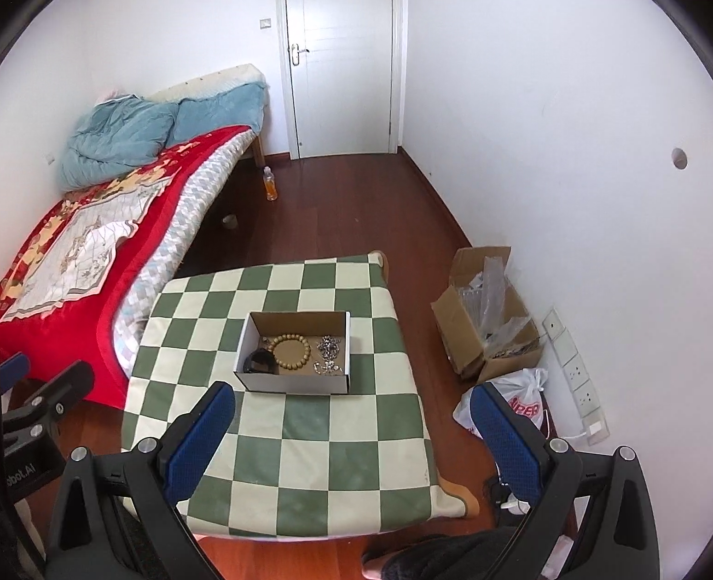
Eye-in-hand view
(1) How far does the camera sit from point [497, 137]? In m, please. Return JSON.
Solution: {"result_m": 0.878}
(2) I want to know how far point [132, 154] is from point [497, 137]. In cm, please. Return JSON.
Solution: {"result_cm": 200.7}
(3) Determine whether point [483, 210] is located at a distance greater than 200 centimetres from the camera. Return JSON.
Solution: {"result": false}
